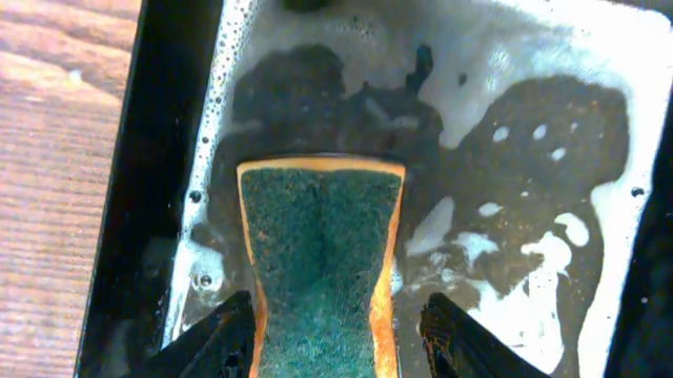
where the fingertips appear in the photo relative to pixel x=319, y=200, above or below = below
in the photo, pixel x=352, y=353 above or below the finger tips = below
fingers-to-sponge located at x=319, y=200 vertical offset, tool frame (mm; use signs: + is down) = -25
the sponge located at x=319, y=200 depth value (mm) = 101
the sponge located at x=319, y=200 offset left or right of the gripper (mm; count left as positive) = 5
